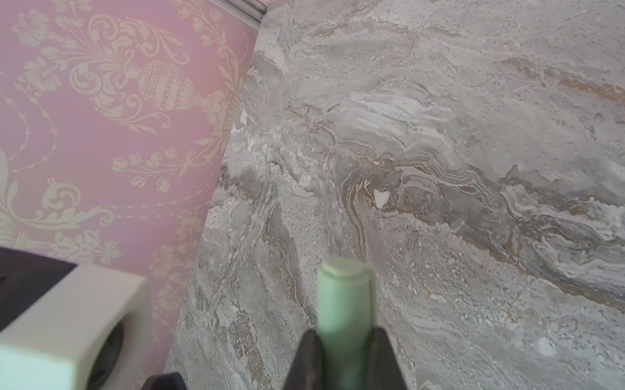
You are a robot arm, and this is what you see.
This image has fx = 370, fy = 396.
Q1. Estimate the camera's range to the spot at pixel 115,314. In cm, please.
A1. 10.3 cm

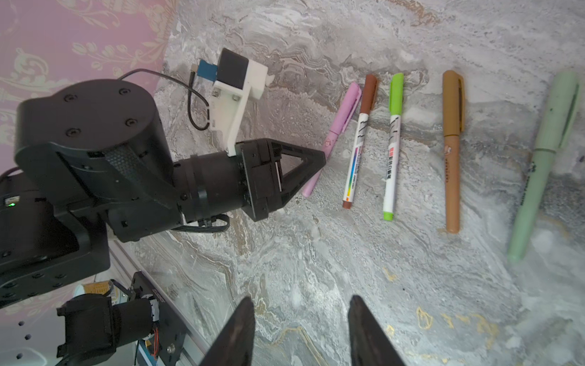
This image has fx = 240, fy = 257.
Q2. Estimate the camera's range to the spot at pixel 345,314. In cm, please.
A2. 26.2 cm

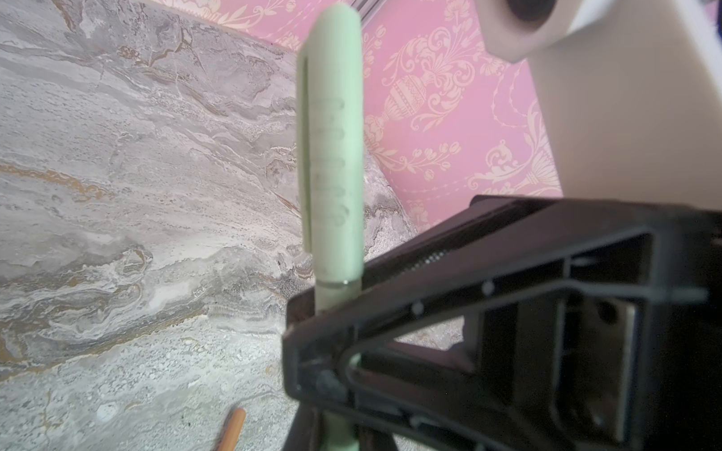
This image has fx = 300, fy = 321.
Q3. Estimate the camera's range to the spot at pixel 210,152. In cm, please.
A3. 33.7 cm

